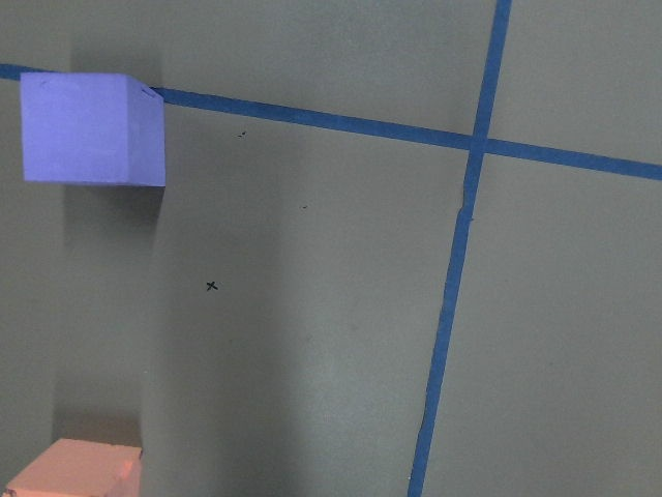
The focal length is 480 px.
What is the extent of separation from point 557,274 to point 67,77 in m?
0.327

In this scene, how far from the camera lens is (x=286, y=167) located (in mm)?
323

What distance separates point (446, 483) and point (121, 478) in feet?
0.729

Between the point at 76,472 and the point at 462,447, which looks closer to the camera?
the point at 76,472

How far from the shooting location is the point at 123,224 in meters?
0.327

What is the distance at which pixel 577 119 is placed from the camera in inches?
12.63

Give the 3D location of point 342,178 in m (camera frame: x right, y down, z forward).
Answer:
(0.007, -0.046, 0.324)

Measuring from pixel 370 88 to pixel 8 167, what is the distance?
250mm

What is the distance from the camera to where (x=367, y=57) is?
0.316 meters

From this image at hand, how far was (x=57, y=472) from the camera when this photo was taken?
29.8 centimetres

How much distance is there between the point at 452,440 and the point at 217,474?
17.0 centimetres

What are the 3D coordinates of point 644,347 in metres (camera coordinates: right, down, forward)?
(0.220, 0.071, 0.336)

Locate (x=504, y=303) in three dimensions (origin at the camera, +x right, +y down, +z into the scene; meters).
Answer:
(0.120, 0.040, 0.333)

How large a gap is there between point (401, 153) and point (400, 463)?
0.219m

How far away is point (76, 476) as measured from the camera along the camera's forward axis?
296 mm

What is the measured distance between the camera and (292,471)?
0.344 m

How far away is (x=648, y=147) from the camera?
32.3cm

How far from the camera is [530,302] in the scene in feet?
1.092

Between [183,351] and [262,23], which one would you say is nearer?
[262,23]

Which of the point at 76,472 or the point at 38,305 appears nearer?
the point at 76,472

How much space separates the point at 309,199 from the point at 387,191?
0.174 ft
